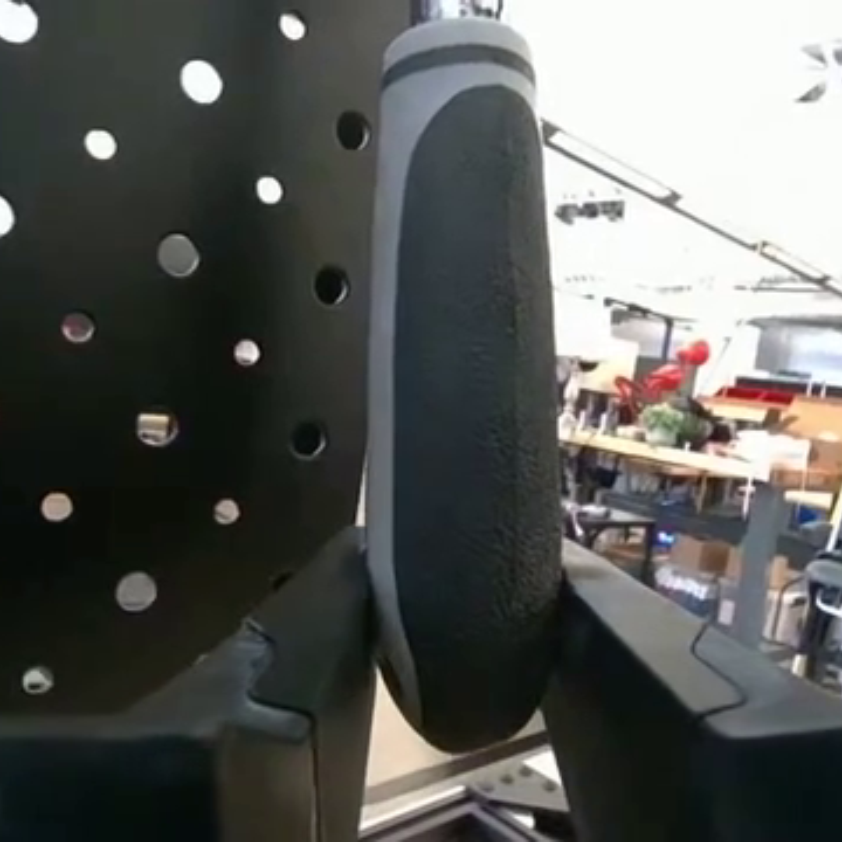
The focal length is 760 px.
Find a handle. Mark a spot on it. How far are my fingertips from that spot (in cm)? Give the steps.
Where the fingertips would meet: pixel (453, 560), depth ≈ 11.0 cm
Handle: pixel (461, 480), depth ≈ 8.3 cm
Ahead = object depth − fingertip depth = 8.3 − 11.0 = -2.7 cm
Right of the fingertips ≈ -0.1 cm
Down from the fingertips ≈ -1.3 cm
Total distance = √(ahead² + right² + down²) = √((-2.7)² + (-0.1)² + (-1.3)²) = 3.0 cm
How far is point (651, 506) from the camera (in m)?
2.886
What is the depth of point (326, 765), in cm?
6.3
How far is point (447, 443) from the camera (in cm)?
8.3
